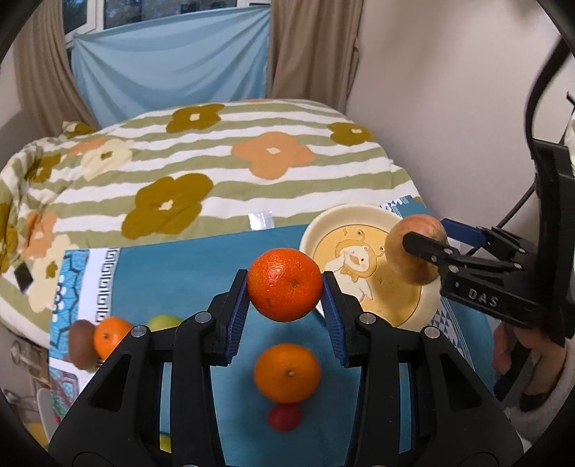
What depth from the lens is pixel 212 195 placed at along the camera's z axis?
23.33 inches

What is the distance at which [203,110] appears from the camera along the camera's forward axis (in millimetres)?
924

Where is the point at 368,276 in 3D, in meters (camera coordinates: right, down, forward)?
(0.106, 0.073, 0.267)

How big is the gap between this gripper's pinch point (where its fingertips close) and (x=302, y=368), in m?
0.094

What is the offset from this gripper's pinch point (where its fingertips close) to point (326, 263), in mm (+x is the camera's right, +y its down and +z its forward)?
(50, 20, 143)

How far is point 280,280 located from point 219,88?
1460mm

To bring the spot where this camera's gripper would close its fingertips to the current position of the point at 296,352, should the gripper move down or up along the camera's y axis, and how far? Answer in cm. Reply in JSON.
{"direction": "down", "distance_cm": 8.2}

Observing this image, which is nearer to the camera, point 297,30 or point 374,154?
point 374,154

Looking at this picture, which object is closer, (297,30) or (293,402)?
(293,402)

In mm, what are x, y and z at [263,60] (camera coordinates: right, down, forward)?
(-144, -1010, 1141)

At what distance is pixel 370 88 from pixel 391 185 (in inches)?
28.05

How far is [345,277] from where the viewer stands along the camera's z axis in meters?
0.263

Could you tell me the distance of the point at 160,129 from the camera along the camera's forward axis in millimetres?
828

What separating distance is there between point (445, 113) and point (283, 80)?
36.23 inches

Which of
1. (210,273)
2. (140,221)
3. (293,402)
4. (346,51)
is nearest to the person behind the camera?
(293,402)

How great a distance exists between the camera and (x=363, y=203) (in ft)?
2.050

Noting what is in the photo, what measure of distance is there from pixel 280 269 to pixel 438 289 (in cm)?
24.5

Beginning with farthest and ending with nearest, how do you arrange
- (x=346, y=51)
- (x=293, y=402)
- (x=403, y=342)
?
(x=346, y=51) > (x=293, y=402) > (x=403, y=342)

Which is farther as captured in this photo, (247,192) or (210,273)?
(247,192)

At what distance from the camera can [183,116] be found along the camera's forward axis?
2.919 ft

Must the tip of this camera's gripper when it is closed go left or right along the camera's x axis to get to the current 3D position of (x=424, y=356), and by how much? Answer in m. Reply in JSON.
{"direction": "right", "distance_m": 0.044}

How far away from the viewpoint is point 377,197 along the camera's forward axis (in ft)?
2.117

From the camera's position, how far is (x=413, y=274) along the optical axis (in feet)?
0.551

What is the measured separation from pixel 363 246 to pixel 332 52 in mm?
1312

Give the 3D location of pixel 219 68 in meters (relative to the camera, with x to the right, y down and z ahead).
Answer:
(-0.413, -0.936, 1.090)

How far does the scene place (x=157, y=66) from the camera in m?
0.923

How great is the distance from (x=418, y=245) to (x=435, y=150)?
847 millimetres
